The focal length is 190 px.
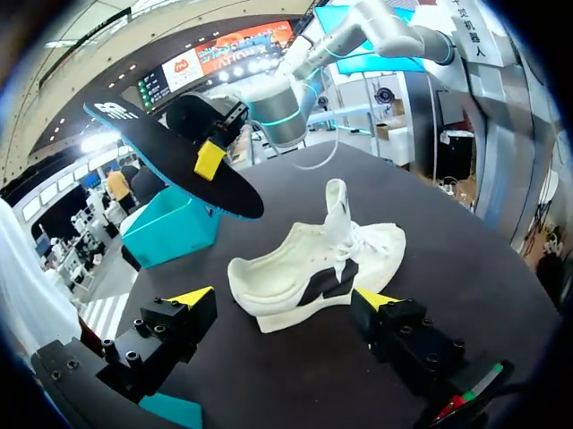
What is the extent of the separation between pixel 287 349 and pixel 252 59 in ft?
22.125

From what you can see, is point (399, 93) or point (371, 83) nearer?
point (399, 93)

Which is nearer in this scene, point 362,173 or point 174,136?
point 174,136

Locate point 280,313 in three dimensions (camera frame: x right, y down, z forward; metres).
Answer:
(-0.005, 0.130, 0.240)

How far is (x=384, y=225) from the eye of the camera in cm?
28.9

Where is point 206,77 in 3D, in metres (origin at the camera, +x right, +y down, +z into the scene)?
(-2.551, -4.638, 4.491)

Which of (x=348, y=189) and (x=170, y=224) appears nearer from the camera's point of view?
(x=170, y=224)

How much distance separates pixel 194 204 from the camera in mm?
463

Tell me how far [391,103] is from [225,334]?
3.259m

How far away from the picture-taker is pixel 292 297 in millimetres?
223

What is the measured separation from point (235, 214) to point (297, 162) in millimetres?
743

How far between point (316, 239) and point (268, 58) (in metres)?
6.556

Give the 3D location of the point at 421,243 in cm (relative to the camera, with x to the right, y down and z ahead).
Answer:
(26.3, 4.7, 29.4)

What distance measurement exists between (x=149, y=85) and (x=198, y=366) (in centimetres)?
768.1

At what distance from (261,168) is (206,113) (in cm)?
73.8

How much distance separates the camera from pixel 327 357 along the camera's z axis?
7.84 inches

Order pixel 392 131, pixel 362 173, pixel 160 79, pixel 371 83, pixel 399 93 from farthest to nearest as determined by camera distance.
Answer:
pixel 160 79 > pixel 371 83 > pixel 399 93 > pixel 392 131 > pixel 362 173

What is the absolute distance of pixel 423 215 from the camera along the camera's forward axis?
0.346 metres

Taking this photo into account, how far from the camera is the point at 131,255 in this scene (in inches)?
42.86

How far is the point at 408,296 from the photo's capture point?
0.747ft

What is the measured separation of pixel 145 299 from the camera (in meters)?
0.381

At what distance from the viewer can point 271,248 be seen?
1.388 ft

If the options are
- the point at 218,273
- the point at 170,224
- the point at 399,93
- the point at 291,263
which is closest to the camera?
the point at 291,263
